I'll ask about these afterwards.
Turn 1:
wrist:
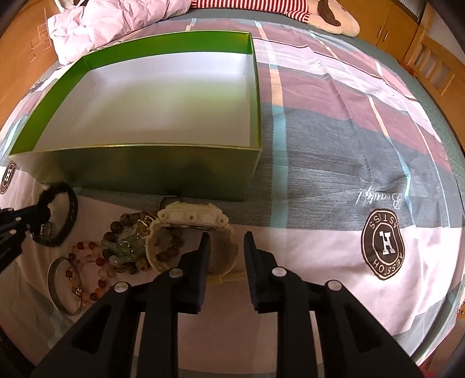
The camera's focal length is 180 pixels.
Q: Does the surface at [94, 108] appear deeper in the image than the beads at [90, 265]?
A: Yes
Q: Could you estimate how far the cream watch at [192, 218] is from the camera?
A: Approximately 11.4 cm
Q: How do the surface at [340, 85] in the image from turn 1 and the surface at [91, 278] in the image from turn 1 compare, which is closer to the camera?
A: The surface at [91, 278] in the image from turn 1
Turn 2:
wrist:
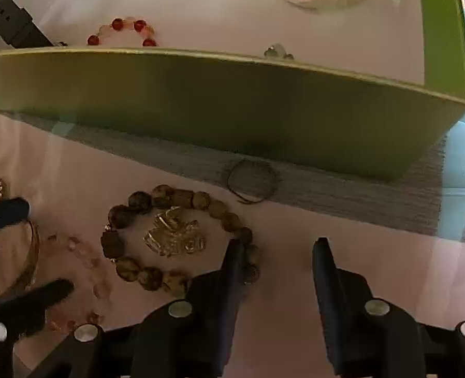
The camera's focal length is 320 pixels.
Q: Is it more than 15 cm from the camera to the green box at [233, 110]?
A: No
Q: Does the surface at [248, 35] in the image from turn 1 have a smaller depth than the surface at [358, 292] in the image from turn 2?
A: No
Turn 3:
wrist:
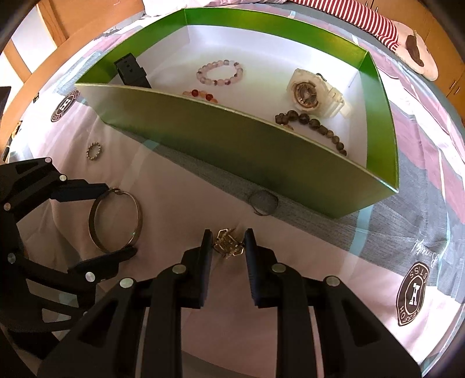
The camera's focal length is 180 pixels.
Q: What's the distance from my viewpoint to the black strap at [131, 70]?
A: Approximately 12.1 cm
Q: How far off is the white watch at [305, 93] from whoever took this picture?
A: Approximately 14.6 cm
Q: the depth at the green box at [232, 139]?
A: Approximately 9.8 cm
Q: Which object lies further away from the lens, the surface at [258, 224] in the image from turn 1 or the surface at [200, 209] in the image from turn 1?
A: The surface at [258, 224] in the image from turn 1
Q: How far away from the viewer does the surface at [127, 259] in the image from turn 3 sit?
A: Approximately 11.4 cm
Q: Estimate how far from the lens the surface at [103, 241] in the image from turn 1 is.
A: Approximately 12.4 cm
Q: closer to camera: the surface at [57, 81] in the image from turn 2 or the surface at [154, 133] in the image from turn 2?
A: The surface at [57, 81] in the image from turn 2
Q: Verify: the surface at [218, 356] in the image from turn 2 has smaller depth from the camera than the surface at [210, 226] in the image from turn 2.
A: Yes
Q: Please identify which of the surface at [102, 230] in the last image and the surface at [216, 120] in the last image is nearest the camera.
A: The surface at [216, 120] in the last image
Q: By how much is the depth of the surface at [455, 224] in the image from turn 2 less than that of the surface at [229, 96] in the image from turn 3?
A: 5.6 cm
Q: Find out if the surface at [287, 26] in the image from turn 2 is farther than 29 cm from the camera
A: No
